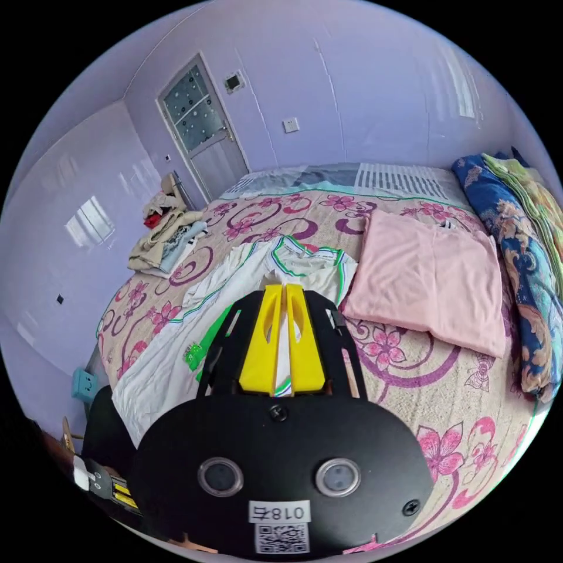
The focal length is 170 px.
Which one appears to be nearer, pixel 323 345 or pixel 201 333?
pixel 323 345

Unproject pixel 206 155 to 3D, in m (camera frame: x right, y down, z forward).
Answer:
(-0.790, -1.378, 1.297)

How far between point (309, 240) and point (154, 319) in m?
0.527

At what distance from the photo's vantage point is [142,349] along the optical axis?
36.1 centimetres

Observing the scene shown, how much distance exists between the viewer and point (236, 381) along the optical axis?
0.060 m

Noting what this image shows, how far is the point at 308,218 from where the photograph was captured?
508mm

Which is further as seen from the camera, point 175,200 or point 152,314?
point 175,200

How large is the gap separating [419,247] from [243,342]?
16.15 inches

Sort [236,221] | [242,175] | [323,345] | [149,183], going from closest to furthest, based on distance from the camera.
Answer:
1. [323,345]
2. [236,221]
3. [242,175]
4. [149,183]

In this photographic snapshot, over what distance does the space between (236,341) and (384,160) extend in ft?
4.147

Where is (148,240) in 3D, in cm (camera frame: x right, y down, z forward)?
(-48.7, -17.0, 47.4)

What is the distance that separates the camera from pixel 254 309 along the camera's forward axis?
9.5 cm

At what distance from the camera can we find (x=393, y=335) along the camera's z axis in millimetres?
228

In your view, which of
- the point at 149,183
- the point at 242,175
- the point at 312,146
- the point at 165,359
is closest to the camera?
the point at 165,359

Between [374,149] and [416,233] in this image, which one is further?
[374,149]

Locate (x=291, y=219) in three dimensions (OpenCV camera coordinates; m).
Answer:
(0.032, -0.230, 0.531)

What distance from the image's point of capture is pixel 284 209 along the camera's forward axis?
0.596 m

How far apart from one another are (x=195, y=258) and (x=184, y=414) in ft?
2.075

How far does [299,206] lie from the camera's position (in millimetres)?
573

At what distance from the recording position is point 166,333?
365 mm

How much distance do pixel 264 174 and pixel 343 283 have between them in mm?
1185

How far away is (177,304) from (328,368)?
0.508 meters

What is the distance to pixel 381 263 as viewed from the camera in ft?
0.995
